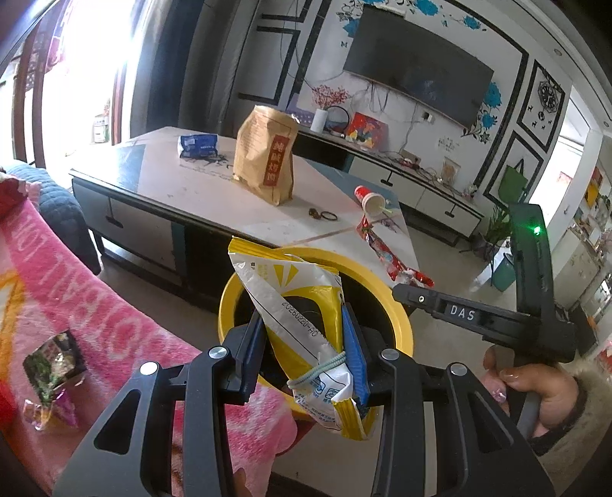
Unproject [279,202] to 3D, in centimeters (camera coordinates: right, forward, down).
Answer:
(-7.2, 64.6, -13.7)

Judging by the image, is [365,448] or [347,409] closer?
[347,409]

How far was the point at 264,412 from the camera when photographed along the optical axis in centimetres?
14.7

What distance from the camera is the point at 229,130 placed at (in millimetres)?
1941

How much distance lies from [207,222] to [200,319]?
1.376 ft

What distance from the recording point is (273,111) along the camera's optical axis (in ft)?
1.721

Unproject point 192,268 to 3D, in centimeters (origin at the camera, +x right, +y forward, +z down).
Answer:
(-32.6, 62.9, 4.9)

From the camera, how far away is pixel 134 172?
0.598 metres

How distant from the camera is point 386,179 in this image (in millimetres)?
1689

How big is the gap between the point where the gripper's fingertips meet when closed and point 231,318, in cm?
16.4

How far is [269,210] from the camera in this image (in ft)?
2.021

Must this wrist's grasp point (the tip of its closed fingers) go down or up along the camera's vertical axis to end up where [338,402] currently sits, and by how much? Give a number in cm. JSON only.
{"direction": "down", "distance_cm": 2.3}

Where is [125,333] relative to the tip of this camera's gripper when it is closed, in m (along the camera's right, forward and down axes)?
(-0.154, 0.019, 0.036)

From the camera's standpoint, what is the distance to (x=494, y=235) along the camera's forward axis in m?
1.775

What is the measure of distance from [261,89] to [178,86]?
2.597 feet

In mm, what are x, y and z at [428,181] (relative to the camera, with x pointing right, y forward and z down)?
(998, 1660, -566)

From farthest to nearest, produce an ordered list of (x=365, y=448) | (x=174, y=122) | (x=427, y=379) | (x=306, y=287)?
(x=174, y=122)
(x=365, y=448)
(x=306, y=287)
(x=427, y=379)

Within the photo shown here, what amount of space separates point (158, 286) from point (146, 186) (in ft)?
1.370

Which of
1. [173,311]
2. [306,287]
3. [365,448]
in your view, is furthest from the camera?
[173,311]

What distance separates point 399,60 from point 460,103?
64.9cm

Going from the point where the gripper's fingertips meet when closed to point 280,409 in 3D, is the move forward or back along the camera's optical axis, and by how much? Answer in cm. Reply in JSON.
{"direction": "forward", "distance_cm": 2.6}

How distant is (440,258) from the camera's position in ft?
5.552

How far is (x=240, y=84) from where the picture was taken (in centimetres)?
169.4

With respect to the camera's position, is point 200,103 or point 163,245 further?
point 200,103

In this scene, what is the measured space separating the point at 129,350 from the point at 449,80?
7.872 ft

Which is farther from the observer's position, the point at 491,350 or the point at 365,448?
the point at 365,448

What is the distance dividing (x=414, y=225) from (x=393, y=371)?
208.9cm
